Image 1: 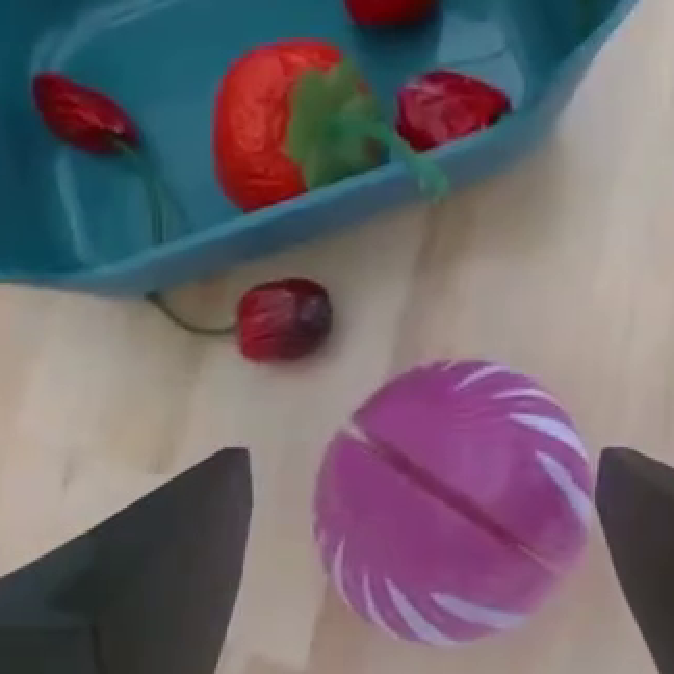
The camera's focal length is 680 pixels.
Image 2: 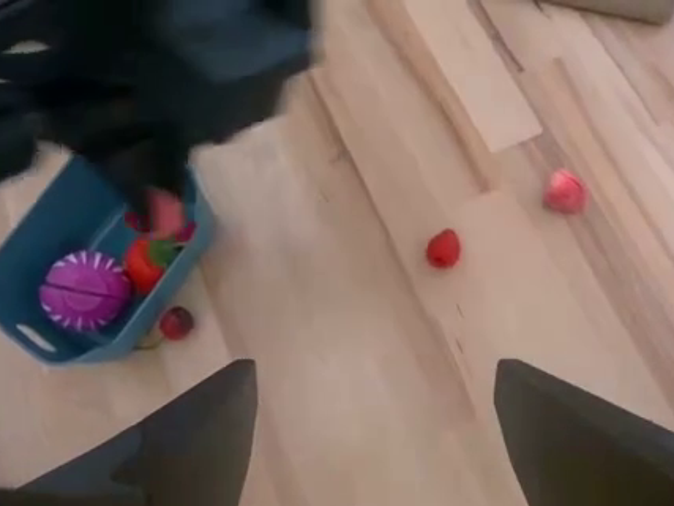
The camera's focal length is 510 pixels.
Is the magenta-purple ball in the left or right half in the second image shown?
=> left
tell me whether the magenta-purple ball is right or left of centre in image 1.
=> right
